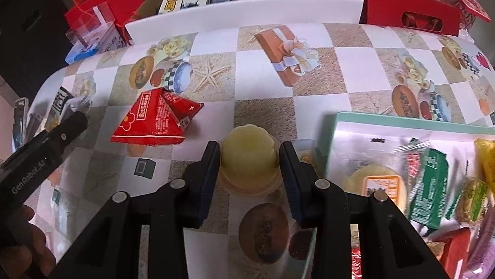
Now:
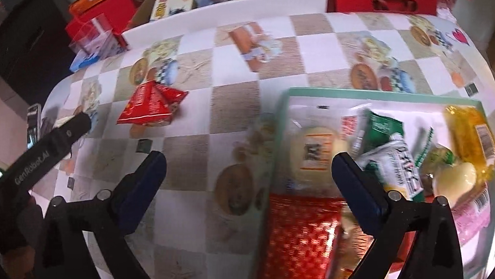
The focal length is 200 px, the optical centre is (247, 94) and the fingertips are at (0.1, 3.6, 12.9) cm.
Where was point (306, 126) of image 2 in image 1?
[357, 161]
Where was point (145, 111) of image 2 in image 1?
[149, 128]
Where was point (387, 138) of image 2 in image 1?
[436, 173]
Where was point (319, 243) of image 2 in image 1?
out of view
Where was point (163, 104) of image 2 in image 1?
[173, 121]
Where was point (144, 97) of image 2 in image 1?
[148, 109]
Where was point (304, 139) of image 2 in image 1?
[366, 181]
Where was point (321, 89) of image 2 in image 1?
[370, 116]
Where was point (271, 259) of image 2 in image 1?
out of view
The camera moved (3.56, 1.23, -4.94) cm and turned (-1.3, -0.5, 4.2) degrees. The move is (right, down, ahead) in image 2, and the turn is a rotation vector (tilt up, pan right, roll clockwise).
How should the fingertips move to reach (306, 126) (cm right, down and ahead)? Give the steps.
Match in image 1: (357, 161)
Lens distortion: too large to triangulate
Estimated depth ≈ 18.1 cm
Right of the camera ≈ 5.6 cm
Down from the camera ≈ 3.0 cm
From the fingertips = (right, down, depth) - fingertips = (5.6, 3.0, 18.1) - (0.1, 3.6, 12.9) = (5.5, -0.6, 5.2) cm
Between the fingers? no
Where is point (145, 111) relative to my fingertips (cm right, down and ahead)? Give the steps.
Match in image 1: (149, 128)
Lens distortion: too large to triangulate
Estimated depth ≈ 20.1 cm
Right of the camera ≈ -11.4 cm
Down from the camera ≈ 1.9 cm
From the fingertips = (right, down, depth) - fingertips = (-11.4, 1.9, 20.1) - (0.1, 3.6, 12.9) = (-11.5, -1.7, 7.2) cm
Between the fingers? no
